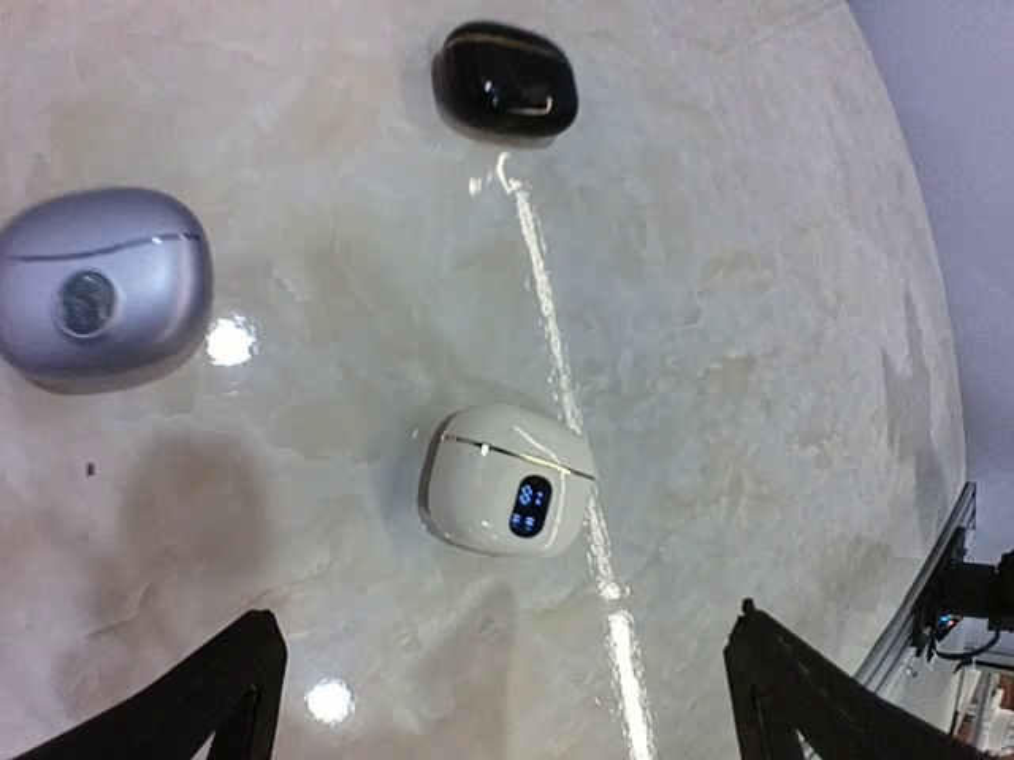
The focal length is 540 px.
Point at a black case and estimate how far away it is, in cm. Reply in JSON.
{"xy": [504, 76], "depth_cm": 17.0}
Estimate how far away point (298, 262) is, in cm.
15.0
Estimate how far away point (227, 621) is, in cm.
12.9
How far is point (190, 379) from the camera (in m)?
0.132
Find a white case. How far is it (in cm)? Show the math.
Pixel: (507, 499)
Edge pixels: (485, 553), (529, 411)
Size in pixels = √((529 - 485)² + (553 - 411)²) = 149 px
Physical size ≈ 4.5 cm
Depth = focal length · physical size / size in pixels = 540 · 4.5 / 149 = 16.3 cm
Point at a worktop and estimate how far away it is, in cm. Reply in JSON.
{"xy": [762, 317], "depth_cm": 26.5}
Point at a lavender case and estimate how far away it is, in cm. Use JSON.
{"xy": [99, 282], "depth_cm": 10.0}
